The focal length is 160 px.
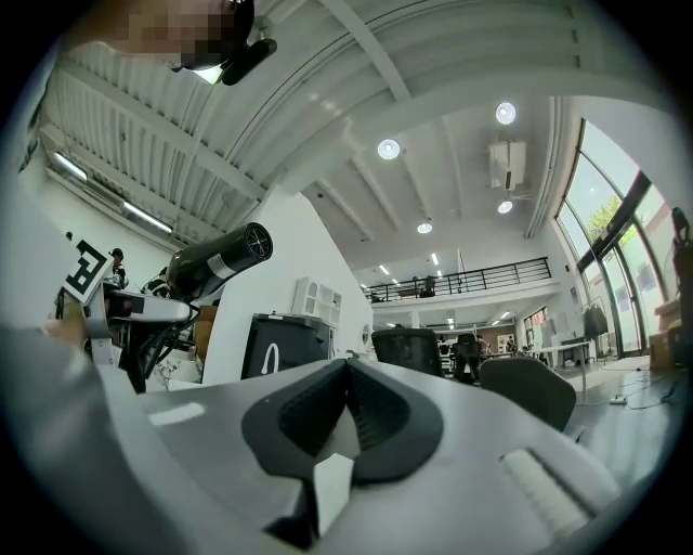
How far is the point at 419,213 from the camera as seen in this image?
19.508 ft

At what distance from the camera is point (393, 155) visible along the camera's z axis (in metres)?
3.236

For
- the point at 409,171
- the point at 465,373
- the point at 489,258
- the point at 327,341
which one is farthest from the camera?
the point at 489,258

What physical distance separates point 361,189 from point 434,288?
469.3 centimetres

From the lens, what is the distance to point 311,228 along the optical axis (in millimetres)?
3175

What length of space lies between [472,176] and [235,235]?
6257mm

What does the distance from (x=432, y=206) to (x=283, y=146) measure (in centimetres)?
580.1

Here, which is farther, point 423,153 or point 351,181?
point 351,181

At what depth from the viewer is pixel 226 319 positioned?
1.032m

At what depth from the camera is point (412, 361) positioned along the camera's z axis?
2.592ft

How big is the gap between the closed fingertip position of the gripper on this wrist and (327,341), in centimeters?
119.3

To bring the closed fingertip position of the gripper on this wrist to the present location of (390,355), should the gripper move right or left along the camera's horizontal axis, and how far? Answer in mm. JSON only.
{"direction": "right", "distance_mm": 266}

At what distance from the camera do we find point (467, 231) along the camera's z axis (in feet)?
18.252

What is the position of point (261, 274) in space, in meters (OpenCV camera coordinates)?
(-0.743, -0.022, 1.329)

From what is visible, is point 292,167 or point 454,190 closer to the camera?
point 292,167

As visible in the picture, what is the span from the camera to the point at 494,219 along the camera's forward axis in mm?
4848

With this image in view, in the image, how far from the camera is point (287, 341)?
1.038 m

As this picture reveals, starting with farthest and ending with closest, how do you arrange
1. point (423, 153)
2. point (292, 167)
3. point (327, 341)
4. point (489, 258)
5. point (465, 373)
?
point (489, 258)
point (423, 153)
point (465, 373)
point (292, 167)
point (327, 341)

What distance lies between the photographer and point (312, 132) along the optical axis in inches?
48.41

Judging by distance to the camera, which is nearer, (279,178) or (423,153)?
(279,178)

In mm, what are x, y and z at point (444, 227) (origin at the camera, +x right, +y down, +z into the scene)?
(4037, -2083, 6044)

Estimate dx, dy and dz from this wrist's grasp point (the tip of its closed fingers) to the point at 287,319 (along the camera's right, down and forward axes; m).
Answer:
(-0.401, 0.234, 0.961)

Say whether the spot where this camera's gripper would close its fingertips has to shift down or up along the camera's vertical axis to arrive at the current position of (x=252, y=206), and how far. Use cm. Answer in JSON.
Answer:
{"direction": "up", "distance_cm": 97.2}

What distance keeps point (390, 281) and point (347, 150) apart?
7.374 metres

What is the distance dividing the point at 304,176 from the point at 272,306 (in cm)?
173.3

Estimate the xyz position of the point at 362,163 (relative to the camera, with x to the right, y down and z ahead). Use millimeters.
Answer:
(462, -3477, 4383)

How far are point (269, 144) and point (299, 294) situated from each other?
2.076 m
